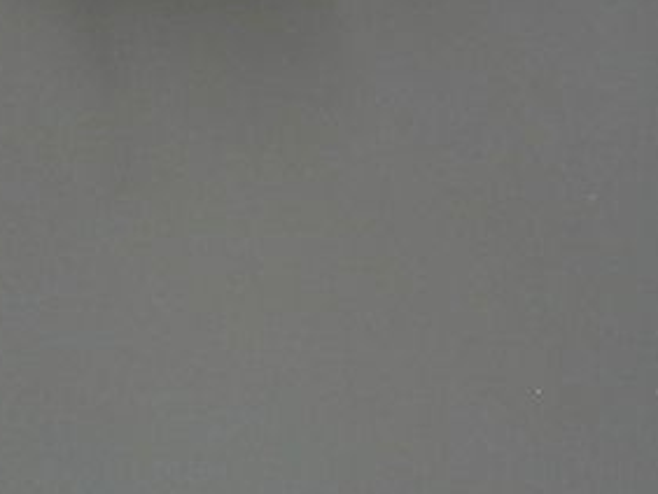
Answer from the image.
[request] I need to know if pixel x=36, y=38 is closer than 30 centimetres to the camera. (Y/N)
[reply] N
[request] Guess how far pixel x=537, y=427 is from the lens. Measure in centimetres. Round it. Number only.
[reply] 35
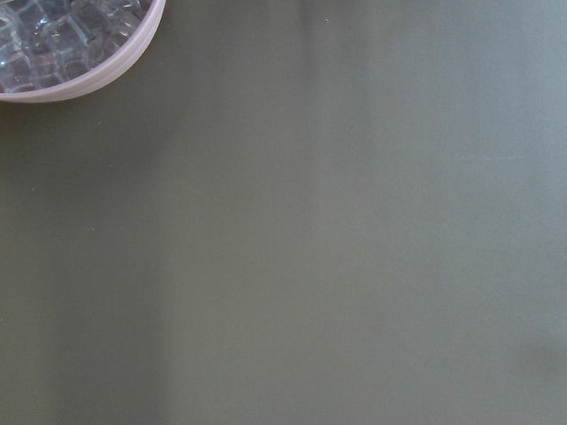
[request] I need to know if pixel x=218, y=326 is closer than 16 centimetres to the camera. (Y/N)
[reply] N
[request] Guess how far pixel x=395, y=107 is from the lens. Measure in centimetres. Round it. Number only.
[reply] 38
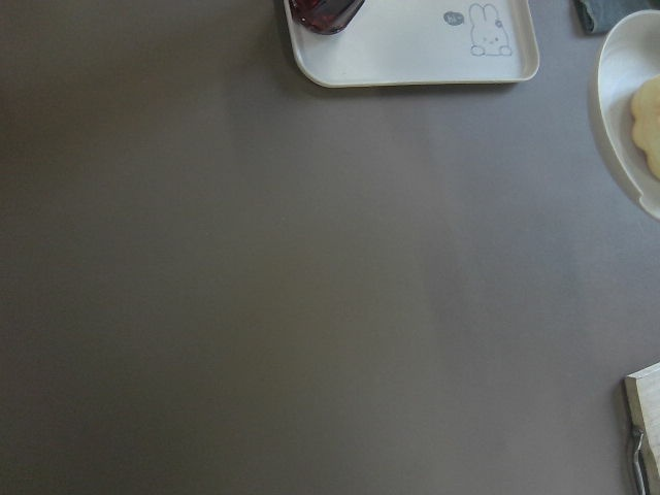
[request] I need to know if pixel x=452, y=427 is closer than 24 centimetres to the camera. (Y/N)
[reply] N
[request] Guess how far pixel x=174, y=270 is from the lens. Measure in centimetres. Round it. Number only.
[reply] 40
